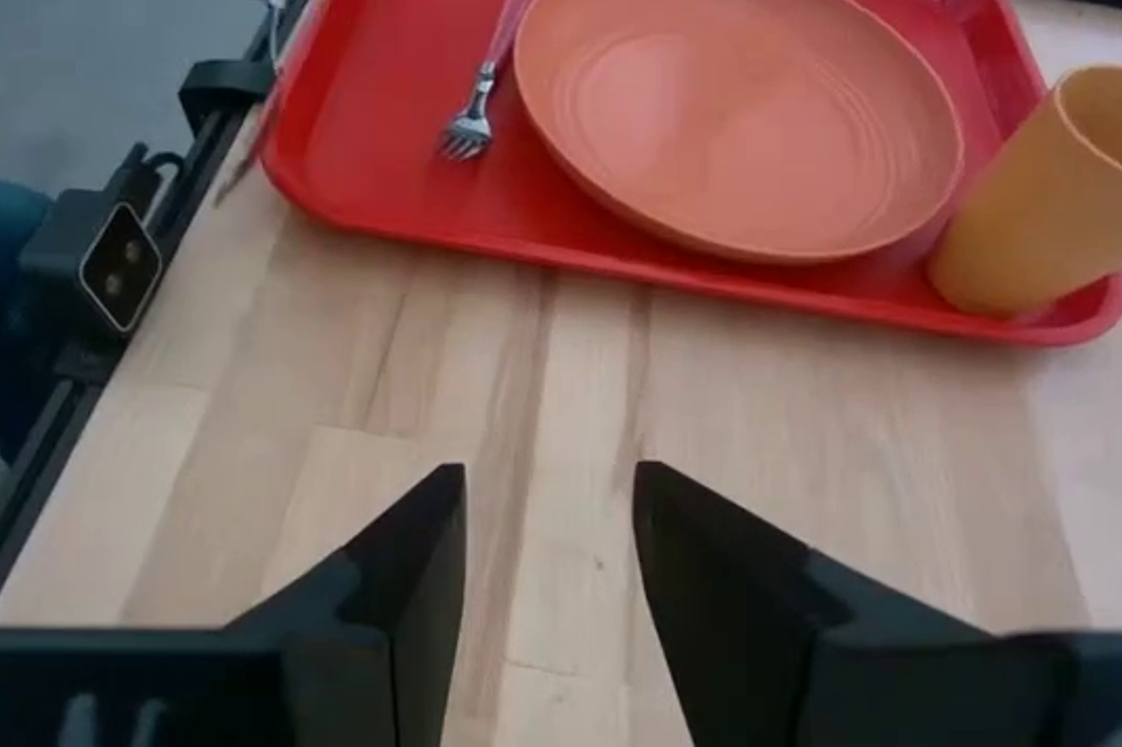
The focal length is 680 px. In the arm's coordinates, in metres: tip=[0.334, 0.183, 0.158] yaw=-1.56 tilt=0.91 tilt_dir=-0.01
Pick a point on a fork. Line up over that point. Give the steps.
Fork: at (466, 137)
Going straight down, the gripper lands at: (496, 653)
Error right in the image ~ -0.014 m
Error up in the image ~ 0.259 m
Image right, in the arm's axes = (cos(yaw), sin(yaw)) = (cos(-1.56), sin(-1.56)) = (0.011, -1.000)
Image up, in the arm's axes = (-sin(yaw), cos(yaw)) = (1.000, 0.011)
Move = error right * image right + error up * image up = -0.014 * (0.011, -1.000) + 0.259 * (1.000, 0.011) = (0.259, 0.017) m
Goal = tip + move = (0.334, 0.183) + (0.259, 0.017) = (0.593, 0.200) m
Length of the move = sqrt(0.259**2 + 0.017**2) = 0.260 m
Lined up to begin with (within 0.02 m)? 0.260 >= 0.02, so no
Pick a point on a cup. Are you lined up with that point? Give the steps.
Cup: at (1049, 225)
Going straight down, the gripper lands at: (496, 653)
Error right in the image ~ 0.232 m
Error up in the image ~ 0.160 m
Image right, in the arm's axes = (cos(yaw), sin(yaw)) = (cos(-1.56), sin(-1.56)) = (0.011, -1.000)
Image up, in the arm's axes = (-sin(yaw), cos(yaw)) = (1.000, 0.011)
Move = error right * image right + error up * image up = 0.232 * (0.011, -1.000) + 0.160 * (1.000, 0.011) = (0.163, -0.230) m
Goal = tip + move = (0.334, 0.183) + (0.163, -0.230) = (0.497, -0.047) m
Length of the move = sqrt(0.163**2 + (-0.230)**2) = 0.282 m
Lined up (within 0.02 m)? 0.282 >= 0.02, so no
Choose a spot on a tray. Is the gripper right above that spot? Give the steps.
Tray: at (378, 78)
Going straight down, the gripper lands at: (496, 653)
Error right in the image ~ -0.067 m
Error up in the image ~ 0.308 m
Image right, in the arm's axes = (cos(yaw), sin(yaw)) = (cos(-1.56), sin(-1.56)) = (0.011, -1.000)
Image up, in the arm's axes = (-sin(yaw), cos(yaw)) = (1.000, 0.011)
Move = error right * image right + error up * image up = -0.067 * (0.011, -1.000) + 0.308 * (1.000, 0.011) = (0.307, 0.070) m
Goal = tip + move = (0.334, 0.183) + (0.307, 0.070) = (0.641, 0.253) m
Length of the move = sqrt(0.307**2 + 0.070**2) = 0.315 m
Lined up (within 0.02 m)? 0.315 >= 0.02, so no
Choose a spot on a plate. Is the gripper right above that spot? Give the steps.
Plate: at (741, 114)
Going straight down, the gripper lands at: (496, 653)
Error right in the image ~ 0.144 m
Error up in the image ~ 0.290 m
Image right, in the arm's axes = (cos(yaw), sin(yaw)) = (cos(-1.56), sin(-1.56)) = (0.011, -1.000)
Image up, in the arm's axes = (-sin(yaw), cos(yaw)) = (1.000, 0.011)
Move = error right * image right + error up * image up = 0.144 * (0.011, -1.000) + 0.290 * (1.000, 0.011) = (0.292, -0.141) m
Goal = tip + move = (0.334, 0.183) + (0.292, -0.141) = (0.626, 0.042) m
Length of the move = sqrt(0.292**2 + (-0.141)**2) = 0.324 m
Lined up (within 0.02 m)? 0.324 >= 0.02, so no
